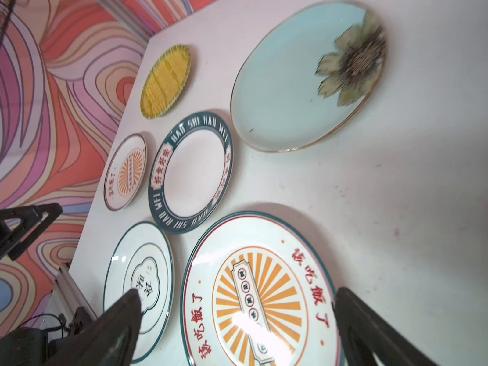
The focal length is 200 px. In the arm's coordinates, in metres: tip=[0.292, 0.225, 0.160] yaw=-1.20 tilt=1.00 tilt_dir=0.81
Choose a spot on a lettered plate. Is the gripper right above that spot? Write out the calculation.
Lettered plate: at (192, 164)
Spot straight below the gripper: (319, 288)
Gap right in the picture ≈ -0.196 m
Gap up in the picture ≈ 0.182 m
Picture right, in the arm's axes = (cos(yaw), sin(yaw)) = (cos(-1.20), sin(-1.20)) = (0.362, -0.932)
Picture up, in the arm's axes = (-sin(yaw), cos(yaw)) = (0.932, 0.362)
Move = gap right × picture right + gap up × picture up = -0.196 × (0.362, -0.932) + 0.182 × (0.932, 0.362) = (0.099, 0.249) m
Target = tip + move = (0.292, 0.225) + (0.099, 0.249) = (0.391, 0.474) m
Length of the move = √(0.099² + 0.249²) = 0.268 m
Lined up (within 0.02 m)? 0.268 ≥ 0.02, so no
